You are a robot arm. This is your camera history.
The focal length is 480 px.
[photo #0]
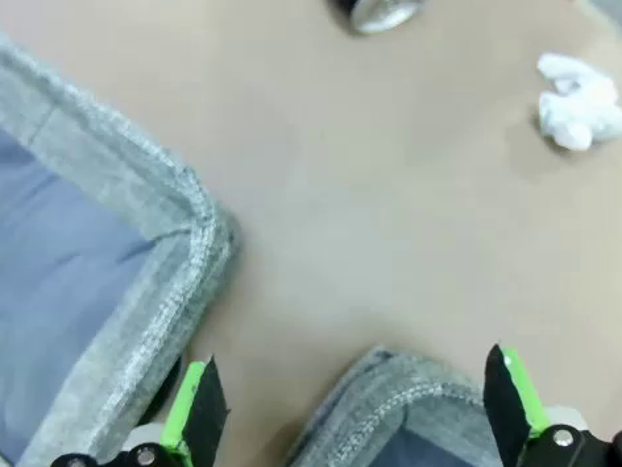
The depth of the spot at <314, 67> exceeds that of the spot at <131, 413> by 9.5 cm.
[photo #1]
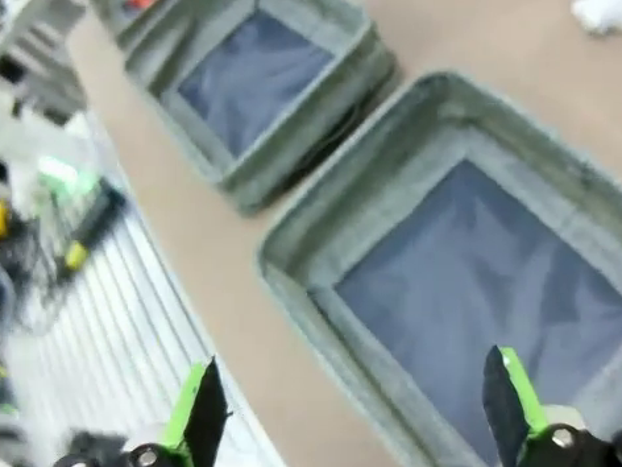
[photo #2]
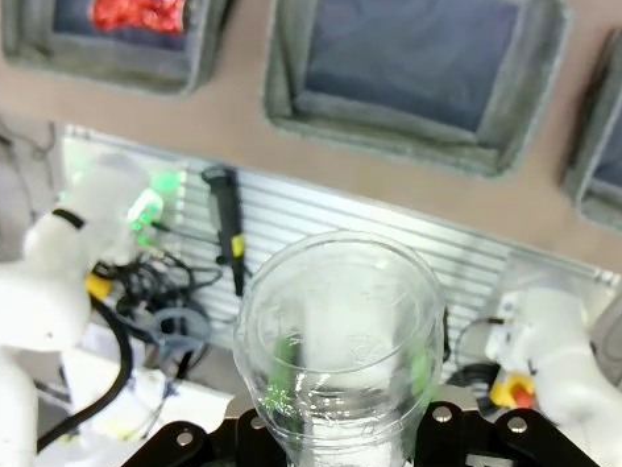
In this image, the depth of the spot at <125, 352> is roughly 66.5 cm.
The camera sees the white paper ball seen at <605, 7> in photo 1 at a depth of 35.7 cm.
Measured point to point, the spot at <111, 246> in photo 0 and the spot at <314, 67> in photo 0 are 14.9 cm apart.
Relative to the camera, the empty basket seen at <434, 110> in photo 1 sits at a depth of 38.0 cm.
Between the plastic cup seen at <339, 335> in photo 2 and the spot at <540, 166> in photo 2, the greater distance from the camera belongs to the spot at <540, 166> in photo 2.
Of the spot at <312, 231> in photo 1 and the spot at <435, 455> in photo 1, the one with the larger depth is the spot at <312, 231> in photo 1.
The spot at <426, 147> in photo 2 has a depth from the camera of 51.9 cm.
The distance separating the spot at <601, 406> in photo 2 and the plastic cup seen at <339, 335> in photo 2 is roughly 63.5 cm.
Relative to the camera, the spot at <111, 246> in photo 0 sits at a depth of 23.7 cm.
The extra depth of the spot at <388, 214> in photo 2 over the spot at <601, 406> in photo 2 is 23.6 cm.
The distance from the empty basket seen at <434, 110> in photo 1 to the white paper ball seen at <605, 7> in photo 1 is 20.6 cm.
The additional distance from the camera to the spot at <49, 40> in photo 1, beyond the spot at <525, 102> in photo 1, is 165.0 cm.
